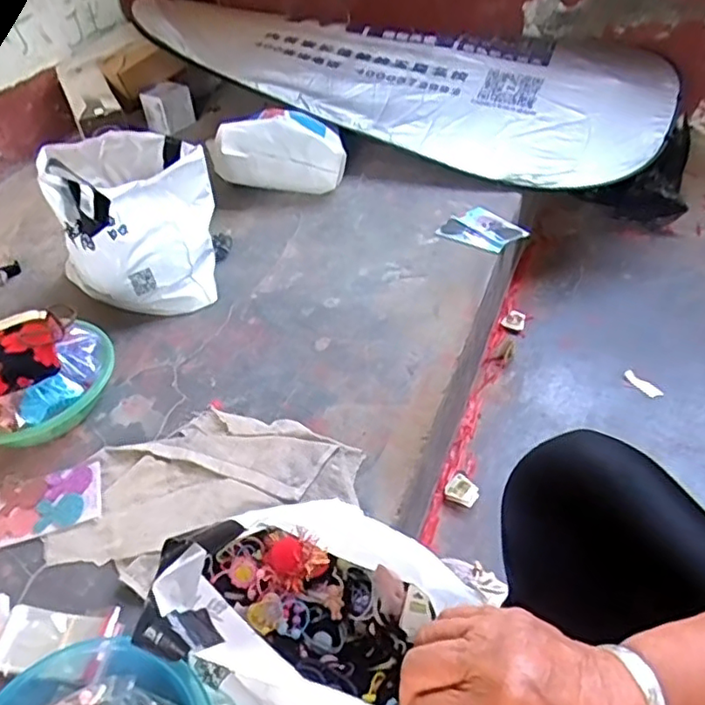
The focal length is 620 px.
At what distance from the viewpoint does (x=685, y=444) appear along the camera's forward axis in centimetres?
106.0

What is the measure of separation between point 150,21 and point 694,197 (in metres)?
1.547

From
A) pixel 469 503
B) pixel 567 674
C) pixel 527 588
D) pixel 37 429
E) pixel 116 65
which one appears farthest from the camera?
pixel 116 65

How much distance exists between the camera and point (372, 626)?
630mm

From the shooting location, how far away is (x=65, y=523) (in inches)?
30.85

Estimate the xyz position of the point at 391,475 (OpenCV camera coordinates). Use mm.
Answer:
(52, 163, 825)

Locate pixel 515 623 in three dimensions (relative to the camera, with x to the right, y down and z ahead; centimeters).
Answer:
(7.7, 12.8, 29.3)

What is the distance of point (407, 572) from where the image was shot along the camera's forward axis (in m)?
0.610

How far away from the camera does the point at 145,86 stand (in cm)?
169.2

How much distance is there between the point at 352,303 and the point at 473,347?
0.228 metres

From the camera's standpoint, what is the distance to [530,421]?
3.677 feet

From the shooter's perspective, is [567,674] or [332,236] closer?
[567,674]

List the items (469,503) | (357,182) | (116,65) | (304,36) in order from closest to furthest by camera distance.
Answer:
(469,503) → (357,182) → (116,65) → (304,36)

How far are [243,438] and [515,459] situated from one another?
1.554 feet

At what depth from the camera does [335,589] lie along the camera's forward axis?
0.638m

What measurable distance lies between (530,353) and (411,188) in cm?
48.1

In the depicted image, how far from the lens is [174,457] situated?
853mm

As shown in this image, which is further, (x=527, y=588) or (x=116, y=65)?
(x=116, y=65)

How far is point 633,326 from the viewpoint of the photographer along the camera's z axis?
1.314 m

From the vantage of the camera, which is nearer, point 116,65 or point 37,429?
point 37,429

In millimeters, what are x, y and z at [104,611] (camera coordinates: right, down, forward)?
(-278, 289, 695)

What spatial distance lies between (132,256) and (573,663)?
0.951 metres

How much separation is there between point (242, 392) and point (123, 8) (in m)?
1.512
